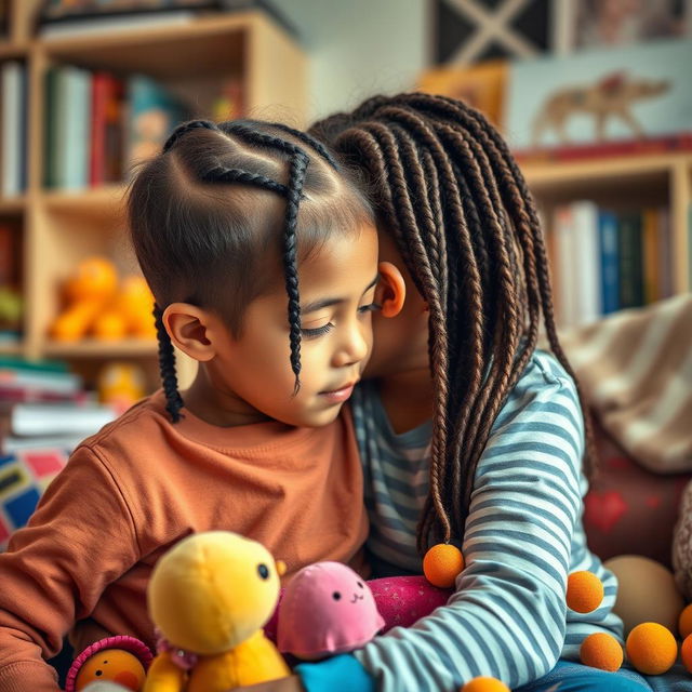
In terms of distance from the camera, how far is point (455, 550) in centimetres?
79

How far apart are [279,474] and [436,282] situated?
0.24m

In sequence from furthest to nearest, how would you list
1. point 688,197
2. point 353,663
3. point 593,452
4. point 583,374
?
1. point 688,197
2. point 583,374
3. point 593,452
4. point 353,663

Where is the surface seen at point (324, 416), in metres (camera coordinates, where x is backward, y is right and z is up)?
(-0.88, -0.02, -0.07)

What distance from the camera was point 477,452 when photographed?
2.79 feet

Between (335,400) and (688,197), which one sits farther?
(688,197)

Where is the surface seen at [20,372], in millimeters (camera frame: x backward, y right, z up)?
(-2156, -770, -63)

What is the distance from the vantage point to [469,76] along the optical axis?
7.19 feet

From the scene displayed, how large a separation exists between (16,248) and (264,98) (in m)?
0.92

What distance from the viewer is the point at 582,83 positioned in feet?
6.86

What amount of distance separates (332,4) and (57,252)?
1.00 m

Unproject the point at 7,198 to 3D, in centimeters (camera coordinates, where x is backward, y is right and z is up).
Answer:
(-244, -91, 39)

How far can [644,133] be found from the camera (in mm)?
2014

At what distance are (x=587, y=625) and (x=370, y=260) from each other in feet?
1.33

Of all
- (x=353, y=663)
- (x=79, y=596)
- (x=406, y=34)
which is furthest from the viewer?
(x=406, y=34)

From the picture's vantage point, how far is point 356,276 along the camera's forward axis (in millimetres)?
833

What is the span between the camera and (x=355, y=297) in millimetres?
835

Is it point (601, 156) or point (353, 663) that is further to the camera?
point (601, 156)

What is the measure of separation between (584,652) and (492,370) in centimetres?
27

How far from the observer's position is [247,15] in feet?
7.25

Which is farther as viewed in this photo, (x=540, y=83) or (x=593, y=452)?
(x=540, y=83)

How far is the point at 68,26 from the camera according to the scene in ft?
7.85

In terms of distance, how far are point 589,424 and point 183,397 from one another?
443mm
